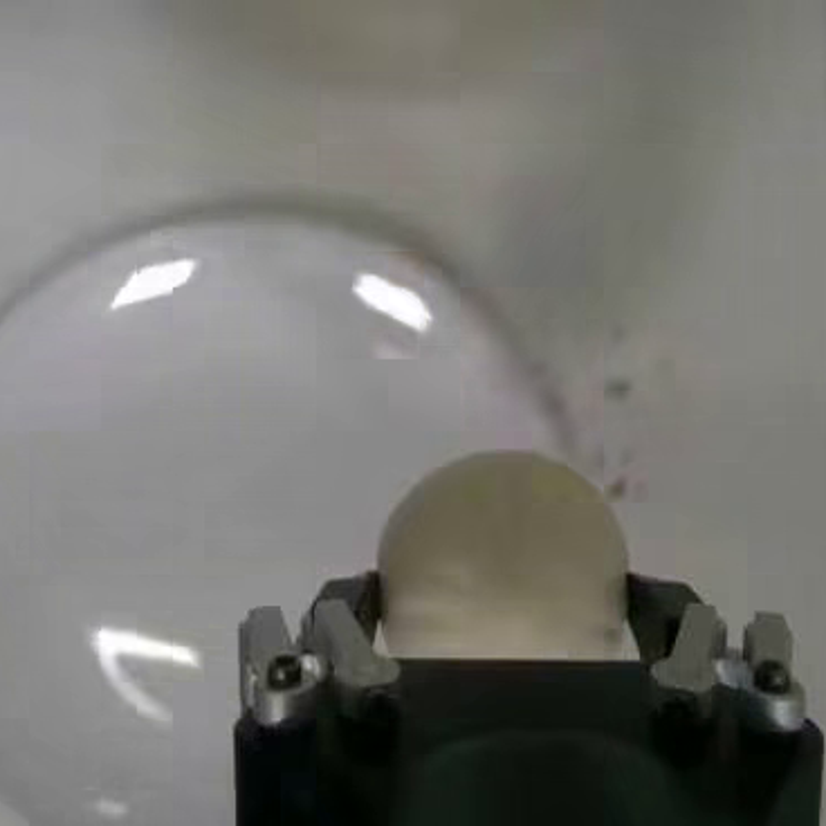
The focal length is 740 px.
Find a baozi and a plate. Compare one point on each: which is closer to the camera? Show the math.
Baozi: pixel (499, 555), depth ≈ 21.1 cm
Plate: pixel (144, 562), depth ≈ 36.8 cm
Comparison: 21.1 < 36.8
Closer to the camera: baozi
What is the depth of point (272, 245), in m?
0.38
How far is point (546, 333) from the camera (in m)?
0.41
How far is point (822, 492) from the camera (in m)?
0.44
